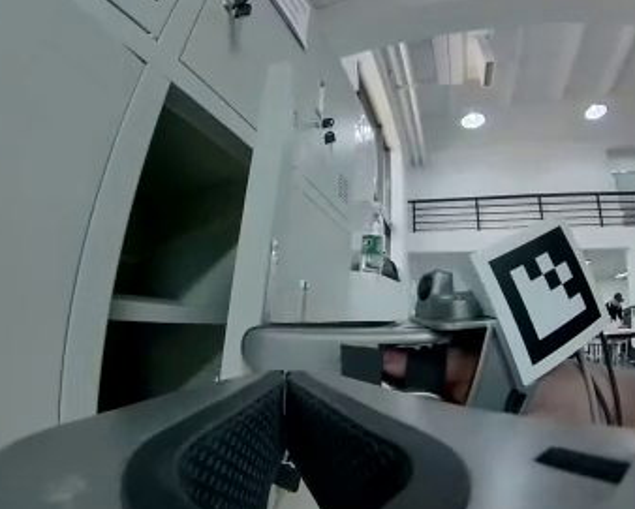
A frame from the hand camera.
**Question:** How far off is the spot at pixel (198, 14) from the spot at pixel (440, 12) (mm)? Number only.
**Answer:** 1575

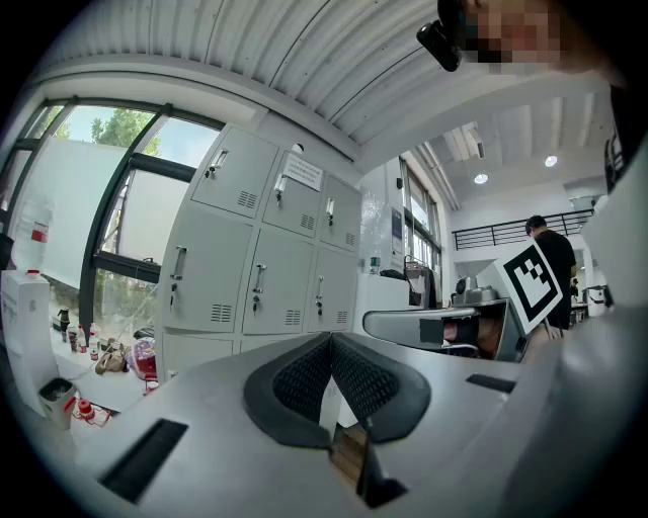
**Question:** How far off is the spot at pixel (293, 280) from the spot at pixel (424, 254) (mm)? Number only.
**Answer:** 4157

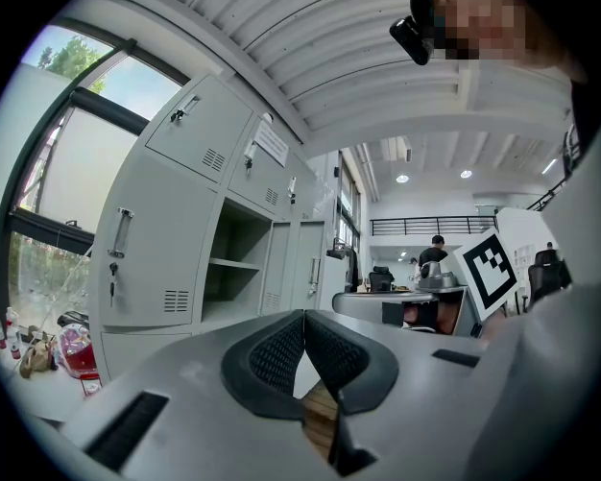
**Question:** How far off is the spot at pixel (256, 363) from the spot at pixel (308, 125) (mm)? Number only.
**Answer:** 2178

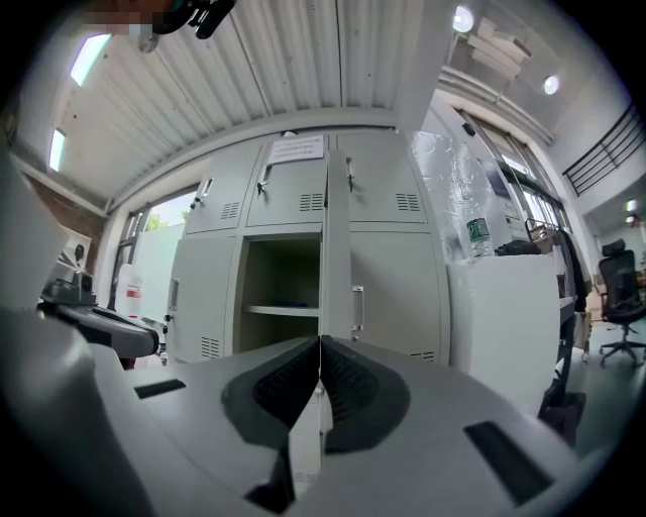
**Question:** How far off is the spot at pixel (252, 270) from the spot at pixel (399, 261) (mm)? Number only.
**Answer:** 440

